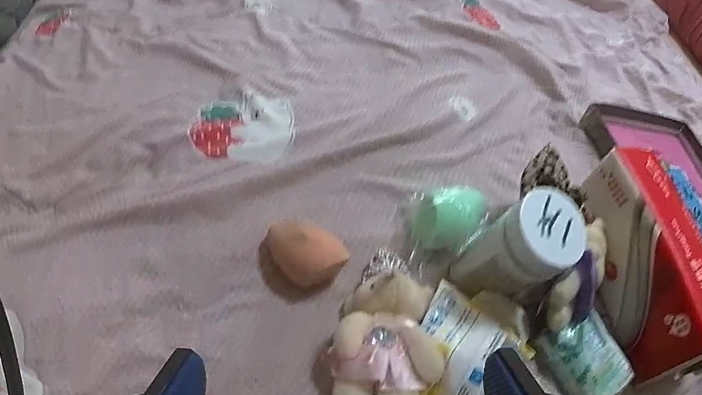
1. If I'm looking into the lens and want the orange sponge egg at <302, 254> moved next to the green egg at <452, 211>, do I move it to my left or right?
Left.
2. Taking min over x of the image's centre point and the tissue pack, which would be picked, the object or the centre?
The centre.
3. Suppose a toy car drives from the white-lidded jar straight to the photo's left side. Does it have to cross the middle of the photo?
Yes.
4. In a top-to-bottom list of what's in the photo, would the green egg at <452, 211> be placed ahead of the tissue pack?
Yes.
5. If a detector's box for the tissue pack landed squarely on the green egg at <452, 211>, is the box displaced to the left or right of where it belongs?
Left.
6. If y counts upward from the bottom of the image, does min(y of the green egg at <452, 211>, y of the tissue pack) equal the y of the green egg at <452, 211>?
No.
